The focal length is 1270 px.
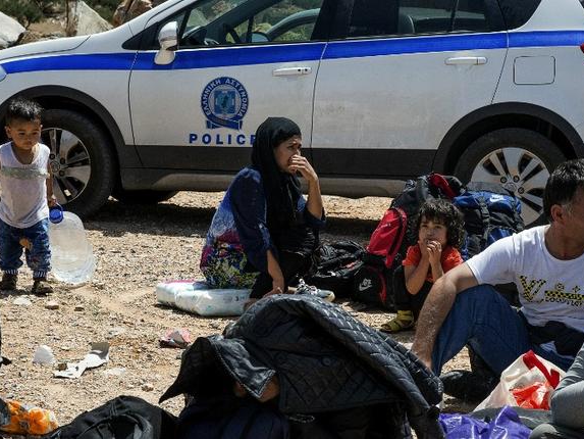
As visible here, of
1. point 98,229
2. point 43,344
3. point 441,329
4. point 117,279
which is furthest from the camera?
point 98,229

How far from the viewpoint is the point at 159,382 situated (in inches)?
217

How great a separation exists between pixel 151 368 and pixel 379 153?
325 cm

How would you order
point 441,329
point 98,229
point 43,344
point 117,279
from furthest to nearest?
point 98,229
point 117,279
point 43,344
point 441,329

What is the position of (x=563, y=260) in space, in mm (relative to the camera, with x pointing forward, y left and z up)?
(4852, -1040, -158)

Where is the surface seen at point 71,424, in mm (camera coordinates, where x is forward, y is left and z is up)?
(4073, 708, -657)

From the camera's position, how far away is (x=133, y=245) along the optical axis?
8.55 m

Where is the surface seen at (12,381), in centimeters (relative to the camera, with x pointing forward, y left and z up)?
(542, 119, -69)

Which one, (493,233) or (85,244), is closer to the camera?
(493,233)

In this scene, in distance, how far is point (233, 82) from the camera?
8.67m

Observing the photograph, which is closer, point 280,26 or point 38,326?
point 38,326

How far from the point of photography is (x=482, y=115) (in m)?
8.23

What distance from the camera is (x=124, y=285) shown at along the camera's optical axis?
746 cm

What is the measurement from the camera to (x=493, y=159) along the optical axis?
823 centimetres

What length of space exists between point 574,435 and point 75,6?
19193mm

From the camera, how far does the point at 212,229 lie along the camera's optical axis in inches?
279

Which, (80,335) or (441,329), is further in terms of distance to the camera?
(80,335)

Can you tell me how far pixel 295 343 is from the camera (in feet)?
12.5

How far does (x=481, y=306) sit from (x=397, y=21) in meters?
3.97

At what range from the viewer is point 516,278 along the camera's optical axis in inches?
195

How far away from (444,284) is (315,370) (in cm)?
117

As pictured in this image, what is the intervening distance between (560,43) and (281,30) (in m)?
1.92

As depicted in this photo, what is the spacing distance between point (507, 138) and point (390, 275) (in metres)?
1.81
